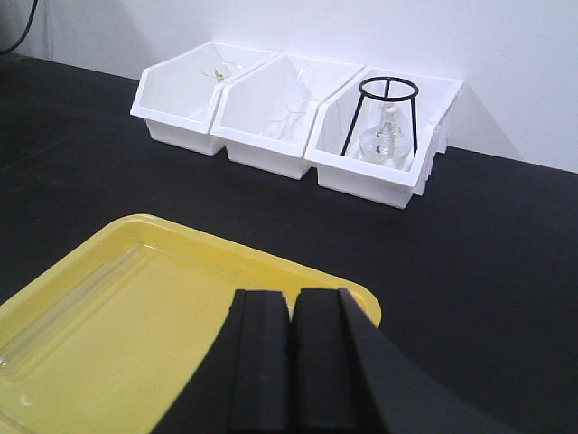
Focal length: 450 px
Out of the surface at (243, 42) and the surface at (459, 211), which one is the farther away?
surface at (243, 42)
Which of the surface at (45, 33) and the surface at (224, 100) is at the front, depth-wise?
surface at (224, 100)
Camera distance of the surface at (449, 21)? Use mm. Digits only.
653
Please report the distance between the lens and the surface at (314, 153). Use mm. Digits only.
602
Depth estimate for the surface at (57, 113), please. Use mm. Digits only.
870
